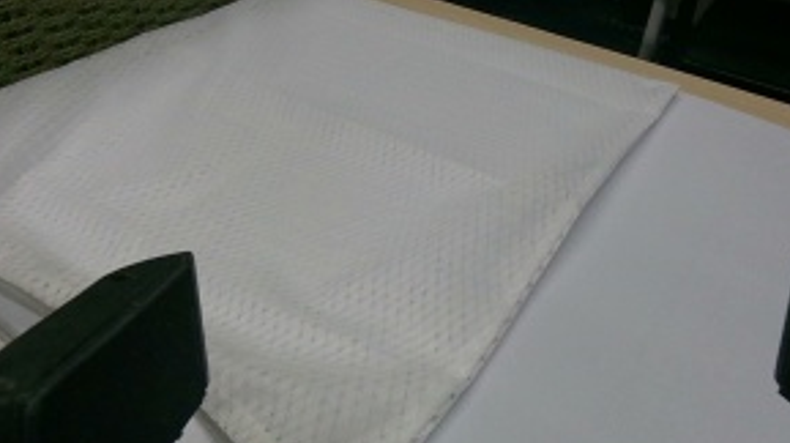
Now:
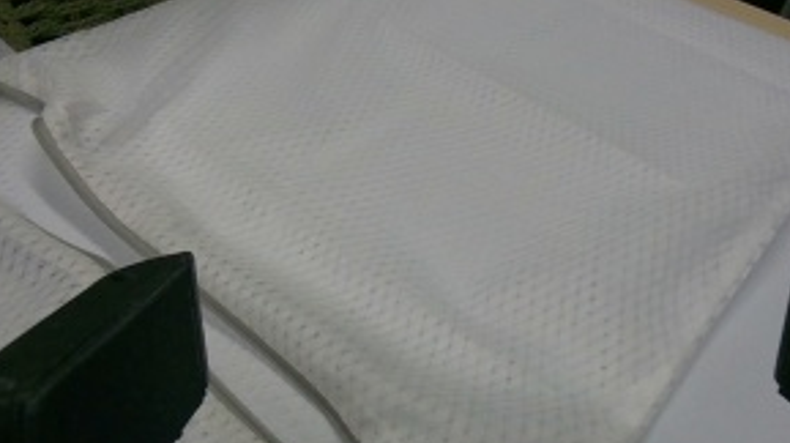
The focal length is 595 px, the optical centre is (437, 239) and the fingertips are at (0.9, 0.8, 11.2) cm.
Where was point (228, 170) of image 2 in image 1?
[94, 216]
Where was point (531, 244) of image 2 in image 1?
[374, 245]
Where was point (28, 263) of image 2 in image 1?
out of view
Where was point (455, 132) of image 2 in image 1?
[307, 163]
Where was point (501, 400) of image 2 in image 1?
[344, 370]
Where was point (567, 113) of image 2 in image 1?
[407, 138]
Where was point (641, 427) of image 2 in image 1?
[469, 377]
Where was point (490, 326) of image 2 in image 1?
[337, 315]
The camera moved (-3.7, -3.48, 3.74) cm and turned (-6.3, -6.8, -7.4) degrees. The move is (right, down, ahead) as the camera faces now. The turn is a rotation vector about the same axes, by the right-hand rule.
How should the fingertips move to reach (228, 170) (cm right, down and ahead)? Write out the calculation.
In image 1: (94, 216)
Lens distortion: small
With the camera's turn undone = (94, 216) rotated by (6.3, 6.8, 7.4) degrees = (188, 115)
Parallax in y = 115 - 170 = -55 px
Pixels from centre = 115 - 239 = -124 px
Depth = (focal length * move down - pixels from centre * move ahead) / parallax = (595 * (-3.48) - (-124) * 3.74) / (-55) = (-2070.6 - (-463.76)) / (-55) = -1606.84 / (-55) = 29.2 cm
Right of the camera = (x - centre x) * depth / focal length = (228 - 437) * 29.2 / 595 = -10.3 cm
Down from the camera = (y - centre y) * depth / focal length = (170 - 239) * 29.2 / 595 = -3.4 cm
From the fingertips = (right, down, depth) - fingertips = (-10.3, -3.4, 29.2) - (0.9, 0.8, 11.2) = (-11.2, -4.2, 18.0) cm
Would the fingertips close on that exact spot? no
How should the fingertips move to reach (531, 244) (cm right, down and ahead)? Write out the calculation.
In image 1: (374, 245)
Lens distortion: small
With the camera's turn undone = (374, 245) rotated by (6.3, 6.8, 7.4) degrees = (449, 176)
Parallax in x = 449 - 531 = -82 px
Pixels from centre = 449 - 437 = 12 px
Depth = (focal length * move right - pixels from centre * move ahead) / parallax = (595 * (-3.7) - 12 * 3.74) / (-82) = (-2201.5 - 44.88) / (-82) = -2246.38 / (-82) = 27.4 cm
Right of the camera = (x - centre x) * depth / focal length = (531 - 437) * 27.4 / 595 = 4.3 cm
Down from the camera = (y - centre y) * depth / focal length = (244 - 239) * 27.4 / 595 = 0.2 cm
From the fingertips = (right, down, depth) - fingertips = (4.3, 0.2, 27.4) - (0.9, 0.8, 11.2) = (3.4, -0.6, 16.2) cm
Would the fingertips close on that exact spot? no
